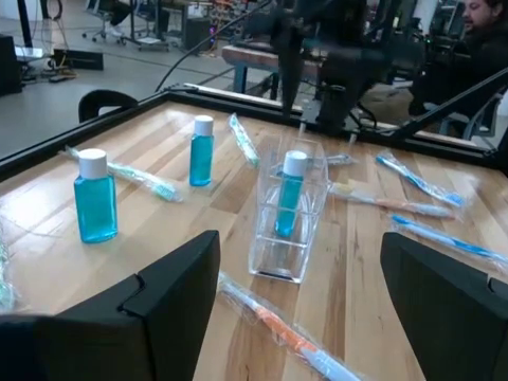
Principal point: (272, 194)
If the gripper had to move its fingertip point to the small blue bottle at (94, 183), what x, y, z displacement in centimeters along the camera axes (x forward, y left, z up) would that be?
(19.9, 17.0, 2.8)
